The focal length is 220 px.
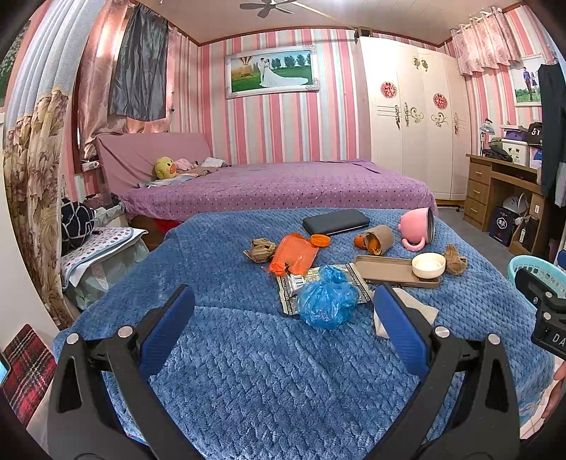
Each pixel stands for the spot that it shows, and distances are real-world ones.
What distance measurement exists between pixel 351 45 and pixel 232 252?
335.3cm

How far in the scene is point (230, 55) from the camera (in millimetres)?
2466

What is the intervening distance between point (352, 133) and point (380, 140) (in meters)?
0.664

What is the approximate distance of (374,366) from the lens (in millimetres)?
168

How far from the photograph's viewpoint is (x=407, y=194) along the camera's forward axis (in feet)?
3.405

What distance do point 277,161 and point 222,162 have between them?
77.8cm

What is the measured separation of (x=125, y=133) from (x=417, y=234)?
209.3 cm

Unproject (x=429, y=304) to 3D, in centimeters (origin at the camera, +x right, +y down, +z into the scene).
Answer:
(20.2, 10.9, 23.7)

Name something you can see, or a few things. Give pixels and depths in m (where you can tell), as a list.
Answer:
- black phone [335,221]: 0.503 m
- white cloth pouch [424,309]
- tan tray [385,271]: 0.326 m
- paper cup [380,240]: 0.367 m
- pink mug [418,226]: 0.377 m
- white round lid [428,265]: 0.291 m

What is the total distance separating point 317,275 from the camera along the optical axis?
32.6cm

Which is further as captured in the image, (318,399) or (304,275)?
(304,275)

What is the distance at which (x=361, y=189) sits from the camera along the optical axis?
3.547 feet

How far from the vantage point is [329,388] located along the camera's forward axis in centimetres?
15.5

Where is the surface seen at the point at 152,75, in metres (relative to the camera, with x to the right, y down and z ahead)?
(-1.274, -1.466, 1.484)

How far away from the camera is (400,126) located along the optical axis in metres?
2.086

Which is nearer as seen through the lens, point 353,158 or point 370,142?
point 370,142

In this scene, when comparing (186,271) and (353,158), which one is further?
(353,158)

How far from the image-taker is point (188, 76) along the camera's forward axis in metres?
2.372
